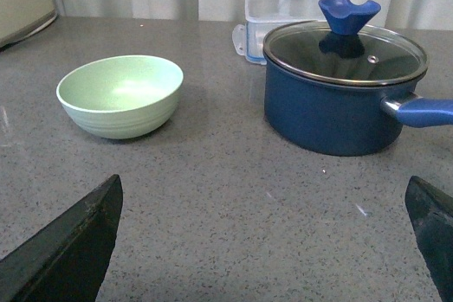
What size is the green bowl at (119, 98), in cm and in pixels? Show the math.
Physical size ≈ 12.2 cm
Edges: (57, 97), (178, 97)
Apparent size = 178 - 57 = 121 px
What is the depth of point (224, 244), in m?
0.262
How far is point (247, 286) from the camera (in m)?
0.234
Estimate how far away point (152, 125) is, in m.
0.357
